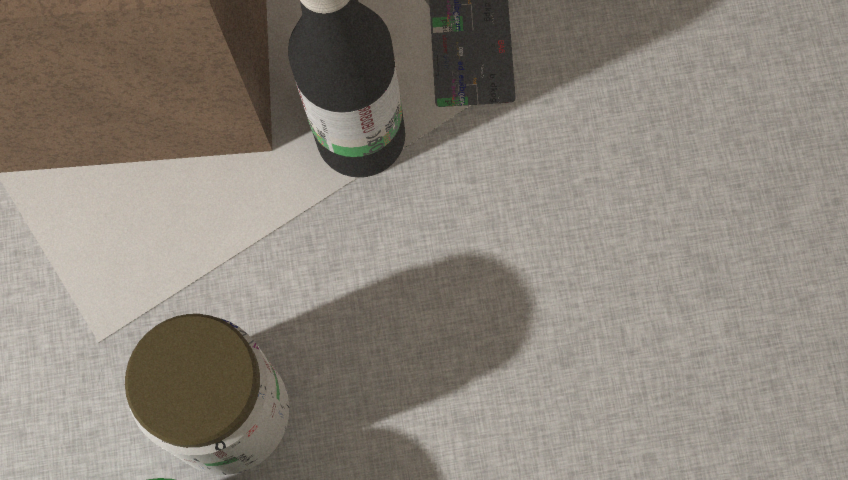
the jar at pixel (206, 394) z-depth = 75.1 centimetres.
deeper of the spot at pixel (218, 436) and the spot at pixel (230, 146) = The spot at pixel (230, 146).
the jar at pixel (206, 394) to the spot at pixel (164, 461) dist = 12.7 centimetres.
depth reading for the spot at pixel (558, 191) = 89.8 centimetres.
the spot at pixel (164, 461) z-depth = 85.8 centimetres.
distance from camera to the spot at pixel (433, 10) = 93.7 centimetres.
